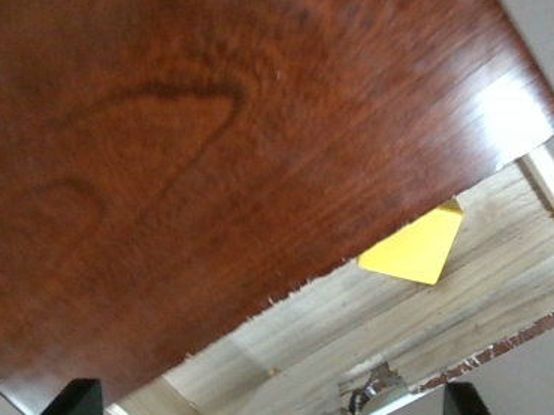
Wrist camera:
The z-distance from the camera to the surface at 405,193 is 27 centimetres.
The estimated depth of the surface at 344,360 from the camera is 39 centimetres.
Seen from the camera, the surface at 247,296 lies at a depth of 30 centimetres.
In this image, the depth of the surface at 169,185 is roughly 29 centimetres.
